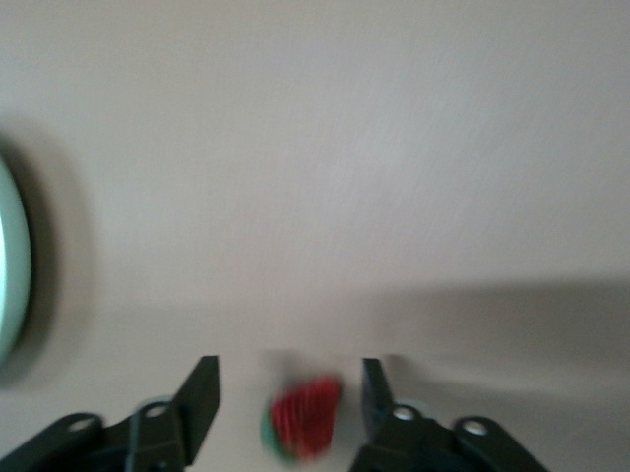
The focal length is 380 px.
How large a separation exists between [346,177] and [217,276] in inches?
3.27

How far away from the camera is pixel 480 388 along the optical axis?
150 mm

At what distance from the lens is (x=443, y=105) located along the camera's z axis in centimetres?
15.1

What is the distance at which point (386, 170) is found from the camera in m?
0.16

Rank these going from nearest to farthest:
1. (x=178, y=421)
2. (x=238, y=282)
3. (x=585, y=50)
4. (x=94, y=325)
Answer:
1. (x=178, y=421)
2. (x=585, y=50)
3. (x=238, y=282)
4. (x=94, y=325)

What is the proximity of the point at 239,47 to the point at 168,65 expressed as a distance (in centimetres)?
4.4

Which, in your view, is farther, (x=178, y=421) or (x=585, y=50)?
(x=585, y=50)

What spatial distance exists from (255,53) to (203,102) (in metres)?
0.04

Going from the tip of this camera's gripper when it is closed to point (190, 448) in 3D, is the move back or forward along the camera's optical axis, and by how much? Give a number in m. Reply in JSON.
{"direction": "back", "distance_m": 0.044}

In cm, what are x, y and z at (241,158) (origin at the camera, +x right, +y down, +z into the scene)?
(-3.7, -3.9, 18.7)

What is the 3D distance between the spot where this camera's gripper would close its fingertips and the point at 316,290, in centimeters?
3.8

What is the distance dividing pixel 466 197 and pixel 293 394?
112 millimetres

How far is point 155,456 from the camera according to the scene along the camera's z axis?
0.09 metres

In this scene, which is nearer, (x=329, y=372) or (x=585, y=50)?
(x=585, y=50)

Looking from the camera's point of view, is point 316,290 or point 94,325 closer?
point 316,290

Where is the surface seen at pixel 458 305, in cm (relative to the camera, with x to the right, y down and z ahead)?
(5.6, 2.7, 15.2)

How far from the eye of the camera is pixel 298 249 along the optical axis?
0.580 feet

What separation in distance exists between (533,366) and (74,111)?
0.28 meters

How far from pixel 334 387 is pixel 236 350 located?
0.05 metres

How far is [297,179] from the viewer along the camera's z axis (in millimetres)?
176

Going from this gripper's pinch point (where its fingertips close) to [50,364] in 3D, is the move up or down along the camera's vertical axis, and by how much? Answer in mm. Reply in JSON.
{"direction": "down", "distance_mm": 23}

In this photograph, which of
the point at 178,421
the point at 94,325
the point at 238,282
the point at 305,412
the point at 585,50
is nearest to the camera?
the point at 178,421

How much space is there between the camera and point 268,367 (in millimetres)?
185

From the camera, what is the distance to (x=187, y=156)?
19.9 centimetres

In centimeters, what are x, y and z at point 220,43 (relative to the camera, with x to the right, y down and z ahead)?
(-4.9, -9.7, 18.9)

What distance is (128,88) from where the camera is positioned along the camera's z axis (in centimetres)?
21.2

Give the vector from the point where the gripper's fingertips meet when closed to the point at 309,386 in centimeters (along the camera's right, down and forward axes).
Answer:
(0.7, 0.7, 0.6)
